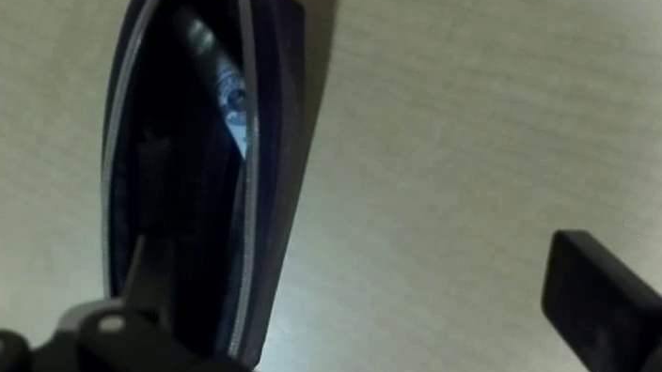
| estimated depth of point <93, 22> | 304 mm |
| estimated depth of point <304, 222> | 330 mm |
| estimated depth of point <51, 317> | 336 mm |
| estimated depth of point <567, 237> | 161 mm |
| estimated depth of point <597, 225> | 334 mm |
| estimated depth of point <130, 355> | 103 mm |
